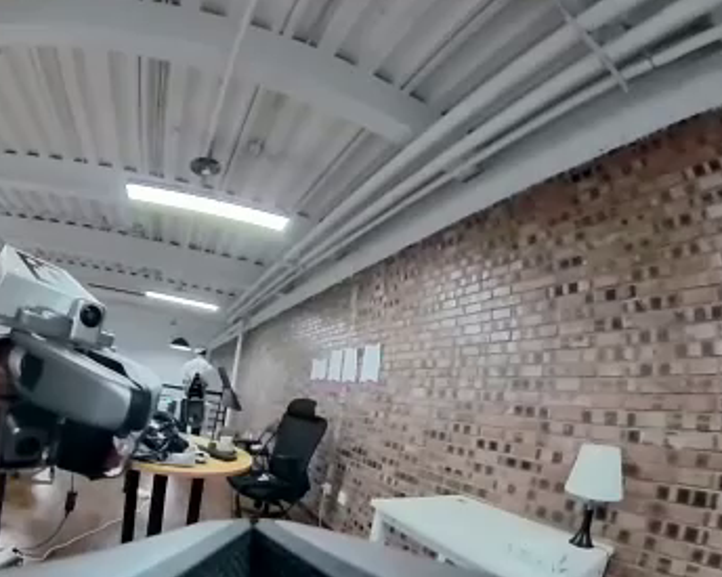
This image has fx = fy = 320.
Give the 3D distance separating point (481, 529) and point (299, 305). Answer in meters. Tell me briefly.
I get 3.23 meters.
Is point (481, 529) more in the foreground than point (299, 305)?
Yep.
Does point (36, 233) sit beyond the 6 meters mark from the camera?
Nope.
